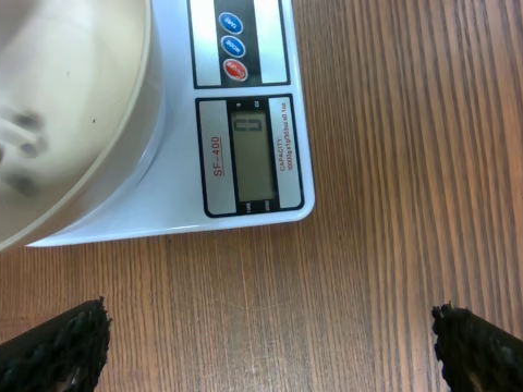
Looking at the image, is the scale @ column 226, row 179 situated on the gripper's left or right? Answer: The answer is left.
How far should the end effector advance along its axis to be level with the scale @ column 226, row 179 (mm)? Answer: Roughly 112 millimeters ahead of the tips.
